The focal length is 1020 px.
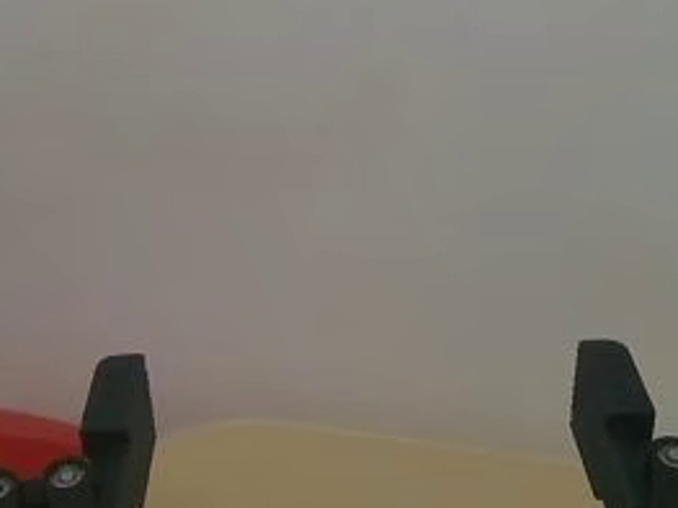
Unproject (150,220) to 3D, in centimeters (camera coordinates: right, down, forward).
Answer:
(-8.5, -1.6, 45.9)

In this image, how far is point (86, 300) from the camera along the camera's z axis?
0.482m

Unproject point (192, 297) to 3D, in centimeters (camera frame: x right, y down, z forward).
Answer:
(-6.8, 1.9, 47.3)

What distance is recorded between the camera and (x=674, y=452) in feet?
0.495

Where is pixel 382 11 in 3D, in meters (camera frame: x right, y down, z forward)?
(0.018, -0.098, 0.404)

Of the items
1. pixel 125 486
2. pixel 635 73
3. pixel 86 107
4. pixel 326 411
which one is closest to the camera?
pixel 125 486

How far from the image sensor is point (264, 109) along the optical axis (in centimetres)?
42.9

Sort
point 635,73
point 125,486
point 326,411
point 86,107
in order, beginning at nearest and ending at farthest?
point 125,486, point 635,73, point 86,107, point 326,411

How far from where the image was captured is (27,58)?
0.434m

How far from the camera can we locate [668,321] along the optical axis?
44.4cm

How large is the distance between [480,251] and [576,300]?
47 mm

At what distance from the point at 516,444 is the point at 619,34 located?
0.637 feet

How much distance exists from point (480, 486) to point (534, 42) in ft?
0.582

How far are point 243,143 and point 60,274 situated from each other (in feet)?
0.374

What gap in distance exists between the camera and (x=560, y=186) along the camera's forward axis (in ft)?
1.395

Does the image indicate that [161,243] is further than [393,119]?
Yes

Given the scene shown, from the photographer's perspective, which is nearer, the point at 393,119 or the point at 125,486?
the point at 125,486

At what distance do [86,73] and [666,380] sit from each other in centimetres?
28.6

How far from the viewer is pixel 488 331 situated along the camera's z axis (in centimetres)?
45.8

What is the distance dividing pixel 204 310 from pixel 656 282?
20.0 cm

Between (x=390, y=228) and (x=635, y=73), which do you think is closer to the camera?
(x=635, y=73)

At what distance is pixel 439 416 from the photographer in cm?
48.0

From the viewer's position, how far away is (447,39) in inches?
15.94
